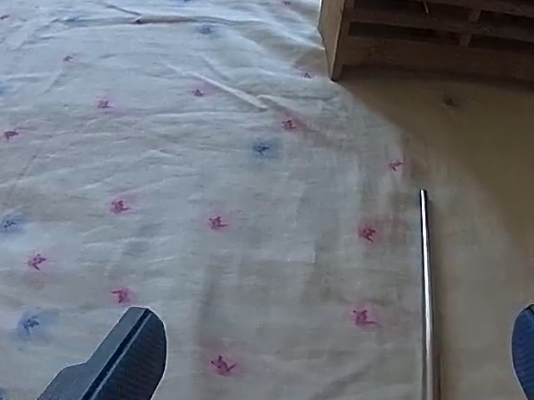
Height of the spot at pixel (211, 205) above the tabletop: 0.0 cm.
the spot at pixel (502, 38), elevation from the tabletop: 3.1 cm.
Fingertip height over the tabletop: 4.1 cm.
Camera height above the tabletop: 15.6 cm.
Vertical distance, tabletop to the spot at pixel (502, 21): 4.1 cm.
